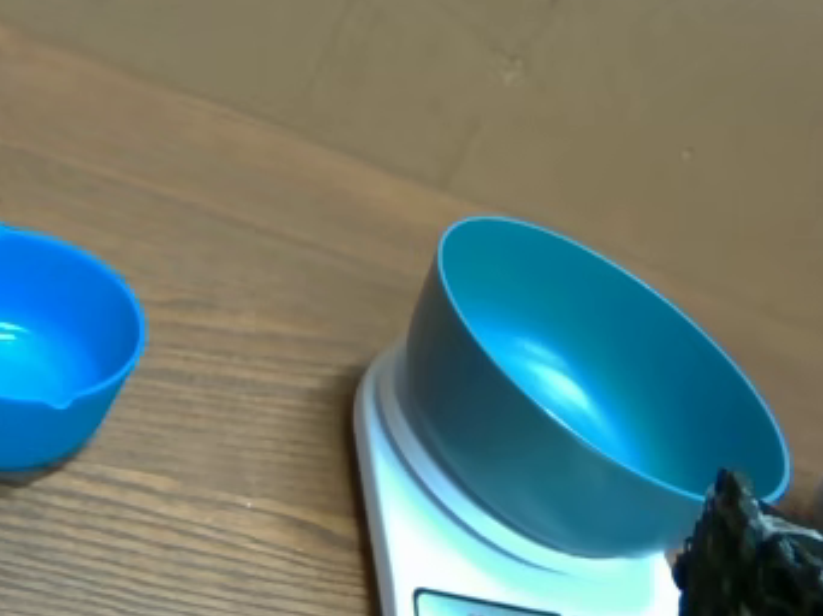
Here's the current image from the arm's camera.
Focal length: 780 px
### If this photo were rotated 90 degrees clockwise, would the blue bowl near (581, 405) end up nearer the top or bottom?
bottom

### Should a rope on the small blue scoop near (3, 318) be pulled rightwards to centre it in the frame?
yes

